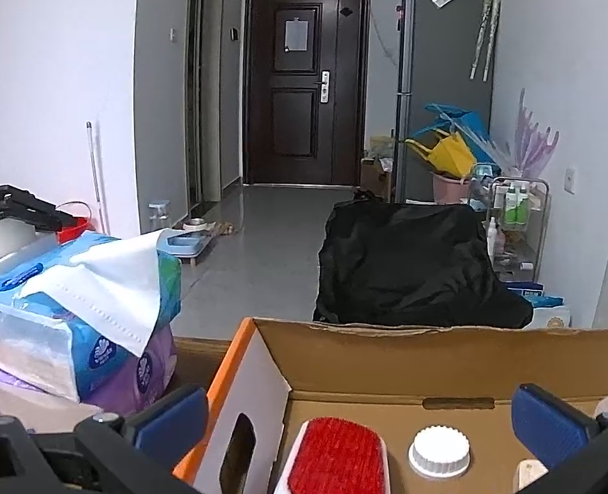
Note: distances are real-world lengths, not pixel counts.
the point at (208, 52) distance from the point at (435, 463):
396.6 centimeters
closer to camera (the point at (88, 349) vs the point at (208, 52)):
The point at (88, 349)
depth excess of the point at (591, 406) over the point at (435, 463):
5.6 centimeters
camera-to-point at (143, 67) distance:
249.1 centimeters
